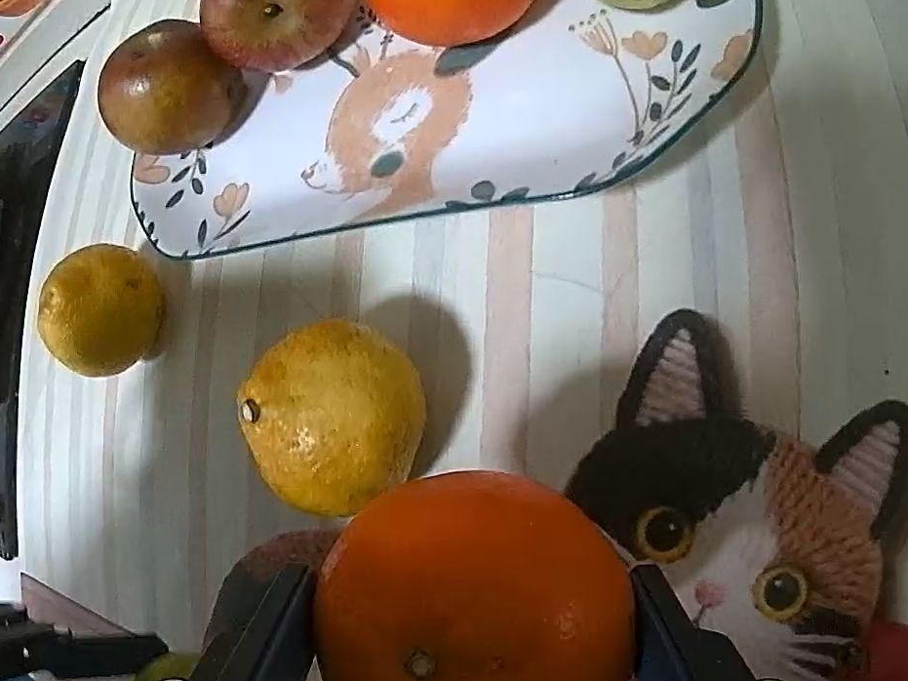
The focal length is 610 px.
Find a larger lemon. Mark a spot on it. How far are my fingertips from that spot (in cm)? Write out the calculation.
Where the fingertips would meet: at (473, 587), depth ≈ 12.9 cm
Larger lemon: at (333, 417), depth ≈ 15.8 cm
Ahead = object depth − fingertip depth = 15.8 − 12.9 = 2.9 cm
Right of the fingertips ≈ -3.7 cm
Down from the fingertips ≈ -3.8 cm
Total distance = √(ahead² + right² + down²) = √(2.9² + (-3.7)² + (-3.8)²) = 6.0 cm
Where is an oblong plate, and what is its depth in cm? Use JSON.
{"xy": [572, 148], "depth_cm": 17.1}
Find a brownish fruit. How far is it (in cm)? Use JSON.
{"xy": [167, 87], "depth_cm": 19.9}
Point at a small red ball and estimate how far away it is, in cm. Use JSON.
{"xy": [888, 672], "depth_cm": 11.7}
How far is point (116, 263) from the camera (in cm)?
23.0
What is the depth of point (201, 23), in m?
0.189
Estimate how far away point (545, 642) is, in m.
0.088
